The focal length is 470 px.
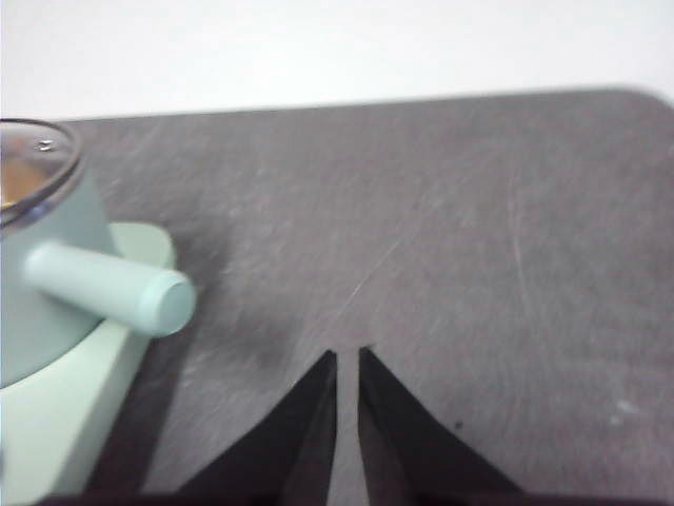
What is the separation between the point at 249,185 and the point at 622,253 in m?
0.377

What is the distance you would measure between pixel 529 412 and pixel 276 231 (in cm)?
27.2

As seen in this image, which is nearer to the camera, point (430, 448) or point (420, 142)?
point (430, 448)

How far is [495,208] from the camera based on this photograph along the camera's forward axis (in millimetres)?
478

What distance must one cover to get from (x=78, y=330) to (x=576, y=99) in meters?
0.699

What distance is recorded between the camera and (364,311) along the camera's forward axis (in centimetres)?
36.8

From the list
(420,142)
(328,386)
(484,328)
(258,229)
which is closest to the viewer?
(328,386)

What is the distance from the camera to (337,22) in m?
0.652

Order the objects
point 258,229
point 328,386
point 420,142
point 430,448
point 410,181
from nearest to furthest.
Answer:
point 430,448, point 328,386, point 258,229, point 410,181, point 420,142

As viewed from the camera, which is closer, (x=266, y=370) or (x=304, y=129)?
(x=266, y=370)

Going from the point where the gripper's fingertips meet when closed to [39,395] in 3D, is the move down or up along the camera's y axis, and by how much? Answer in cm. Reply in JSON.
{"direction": "down", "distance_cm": 4.5}

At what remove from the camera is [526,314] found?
35.8 cm

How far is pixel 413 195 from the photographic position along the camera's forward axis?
0.503m

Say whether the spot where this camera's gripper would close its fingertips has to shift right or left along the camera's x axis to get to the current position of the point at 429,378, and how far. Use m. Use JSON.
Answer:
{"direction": "right", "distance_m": 0.055}

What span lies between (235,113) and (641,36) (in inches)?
23.05

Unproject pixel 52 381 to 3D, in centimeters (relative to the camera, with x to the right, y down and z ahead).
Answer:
(-15.7, 6.9, 25.5)

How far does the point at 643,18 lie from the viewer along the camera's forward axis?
647 mm

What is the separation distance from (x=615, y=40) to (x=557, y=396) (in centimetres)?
58.5

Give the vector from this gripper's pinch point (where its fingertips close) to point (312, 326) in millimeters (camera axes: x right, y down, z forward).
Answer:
(-26, 27, 235)

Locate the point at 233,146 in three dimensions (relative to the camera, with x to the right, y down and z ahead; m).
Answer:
(-0.146, -0.137, 0.617)

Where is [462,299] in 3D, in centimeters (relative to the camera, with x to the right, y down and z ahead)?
(9.2, 3.8, 37.4)

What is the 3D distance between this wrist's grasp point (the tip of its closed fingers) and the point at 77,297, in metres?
0.165

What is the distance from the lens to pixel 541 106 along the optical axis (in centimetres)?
68.0

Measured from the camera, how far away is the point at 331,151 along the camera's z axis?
59.5cm

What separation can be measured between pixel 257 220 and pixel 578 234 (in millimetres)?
305

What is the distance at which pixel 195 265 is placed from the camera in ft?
1.385

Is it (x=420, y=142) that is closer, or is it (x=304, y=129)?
(x=420, y=142)
